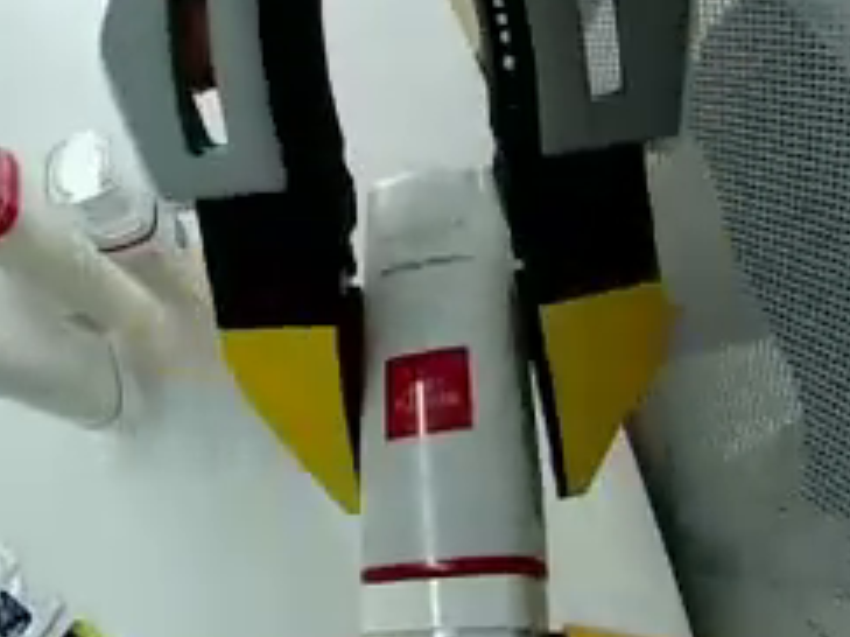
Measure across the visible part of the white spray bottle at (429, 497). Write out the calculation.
Real size ≈ 2.9 cm
Edges: (365, 499), (540, 495)
Size in the image = √((540 − 365)² + (499 − 495)²) = 175 px
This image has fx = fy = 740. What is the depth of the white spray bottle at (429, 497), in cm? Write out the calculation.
Distance = focal length × real size / size in the image = 740 × 2.9 / 175 = 12.3 cm
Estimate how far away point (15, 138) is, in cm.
40.0
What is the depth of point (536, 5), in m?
0.10
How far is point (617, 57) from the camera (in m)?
0.10
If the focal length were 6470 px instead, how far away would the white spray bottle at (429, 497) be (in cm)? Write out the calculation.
Distance = focal length × real size / size in the image = 6470 × 2.9 / 175 = 107.2 cm
